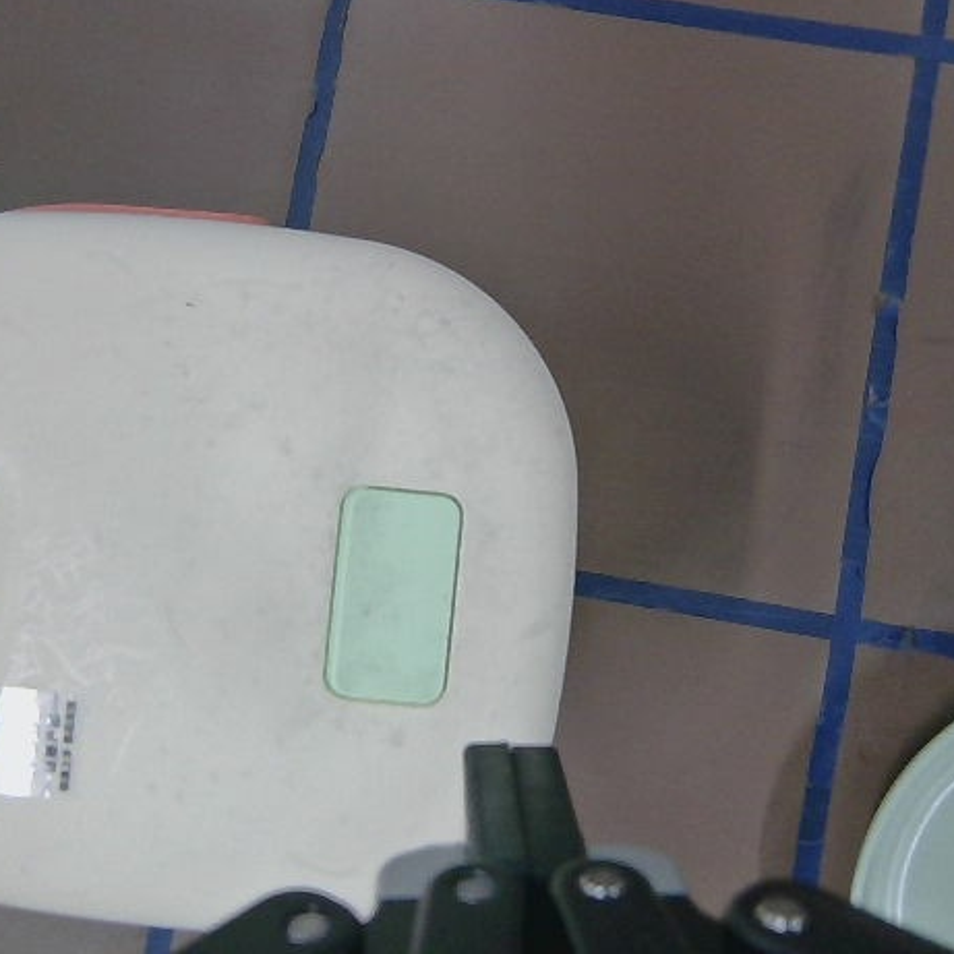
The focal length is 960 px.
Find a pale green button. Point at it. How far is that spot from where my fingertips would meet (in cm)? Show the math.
Where the fingertips would meet: at (509, 804), depth ≈ 16.0 cm
Pale green button: at (392, 594), depth ≈ 20.3 cm
Ahead = object depth - fingertip depth = 20.3 - 16.0 = 4.3 cm
Right of the fingertips ≈ -2.2 cm
Down from the fingertips ≈ -2.9 cm
Straight-line distance = √(ahead² + right² + down²) = √(4.3² + (-2.2)² + (-2.9)²) = 5.6 cm
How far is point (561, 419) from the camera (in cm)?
21.9
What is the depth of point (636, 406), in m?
0.390
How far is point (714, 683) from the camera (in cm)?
38.3
